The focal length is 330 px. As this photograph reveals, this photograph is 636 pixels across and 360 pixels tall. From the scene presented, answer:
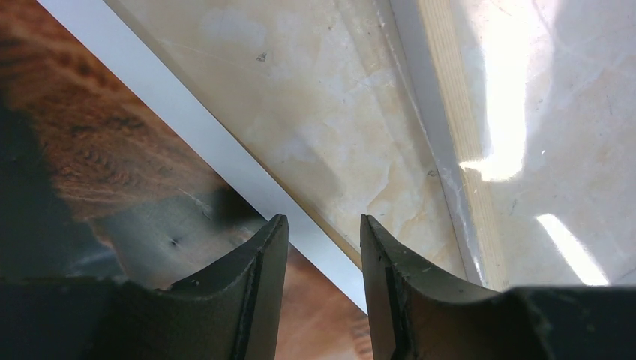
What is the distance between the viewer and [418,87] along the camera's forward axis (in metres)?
0.163

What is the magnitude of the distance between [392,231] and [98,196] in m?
0.145

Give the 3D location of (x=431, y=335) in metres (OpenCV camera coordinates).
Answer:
(0.018, 0.026, 0.054)

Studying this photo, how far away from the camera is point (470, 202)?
0.193m

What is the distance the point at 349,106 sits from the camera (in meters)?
0.156

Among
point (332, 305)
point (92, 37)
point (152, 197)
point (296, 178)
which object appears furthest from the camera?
point (332, 305)

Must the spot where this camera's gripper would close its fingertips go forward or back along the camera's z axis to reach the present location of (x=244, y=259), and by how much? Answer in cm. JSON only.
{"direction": "back", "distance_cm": 5.8}

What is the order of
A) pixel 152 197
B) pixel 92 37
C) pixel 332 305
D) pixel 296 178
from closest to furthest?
pixel 92 37
pixel 152 197
pixel 296 178
pixel 332 305

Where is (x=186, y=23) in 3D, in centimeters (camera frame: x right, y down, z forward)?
(-5.4, -6.2, 12.8)

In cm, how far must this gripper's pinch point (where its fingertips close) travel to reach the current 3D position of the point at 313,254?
3.0

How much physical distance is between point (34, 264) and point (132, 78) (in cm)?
9.0

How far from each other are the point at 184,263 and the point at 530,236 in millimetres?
218

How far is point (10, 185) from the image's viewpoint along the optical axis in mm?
123

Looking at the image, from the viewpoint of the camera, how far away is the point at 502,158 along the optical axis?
192mm

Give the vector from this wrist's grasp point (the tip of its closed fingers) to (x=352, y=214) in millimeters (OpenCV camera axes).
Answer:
(16, 0, 26)

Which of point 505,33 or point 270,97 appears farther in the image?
point 505,33

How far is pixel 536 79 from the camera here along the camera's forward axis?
7.13 inches

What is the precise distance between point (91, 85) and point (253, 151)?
0.066 metres

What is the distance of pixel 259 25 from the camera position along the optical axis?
13.5 centimetres

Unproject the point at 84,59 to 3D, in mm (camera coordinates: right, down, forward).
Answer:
(-87, -44, 117)

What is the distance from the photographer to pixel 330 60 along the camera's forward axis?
0.147m

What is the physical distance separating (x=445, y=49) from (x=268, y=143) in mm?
100

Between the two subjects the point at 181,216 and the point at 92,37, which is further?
the point at 181,216

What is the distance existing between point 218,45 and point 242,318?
0.110 m

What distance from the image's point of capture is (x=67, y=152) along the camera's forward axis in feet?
0.410

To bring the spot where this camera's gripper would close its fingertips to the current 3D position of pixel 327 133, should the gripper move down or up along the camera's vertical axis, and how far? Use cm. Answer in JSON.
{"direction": "up", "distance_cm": 4.2}
